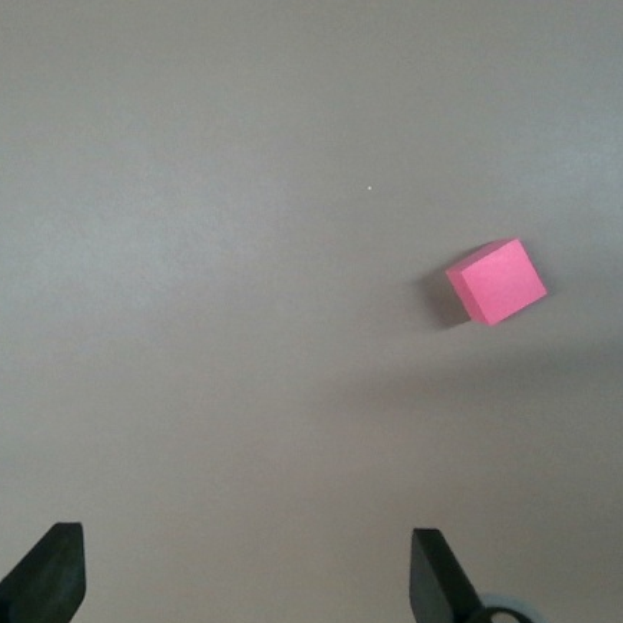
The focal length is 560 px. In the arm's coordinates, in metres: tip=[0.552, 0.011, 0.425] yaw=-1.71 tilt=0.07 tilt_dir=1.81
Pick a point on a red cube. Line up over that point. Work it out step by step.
Red cube: at (497, 282)
Spot straight below the gripper: (302, 360)
Error right in the picture ≈ 0.183 m
Error up in the picture ≈ 0.079 m
Picture right, in the arm's axes = (cos(yaw), sin(yaw)) = (cos(-1.71), sin(-1.71)) = (-0.139, -0.990)
Picture up, in the arm's axes = (-sin(yaw), cos(yaw)) = (0.990, -0.139)
Move = error right · picture right + error up · picture up = 0.183 · (-0.139, -0.990) + 0.079 · (0.990, -0.139) = (0.053, -0.192) m
Target = tip + move = (0.552, 0.011) + (0.053, -0.192) = (0.605, -0.181) m
Distance to move = √(0.053² + (-0.192)²) = 0.199 m
Lined up already (within 0.02 m)? 0.199 ≥ 0.02, so no
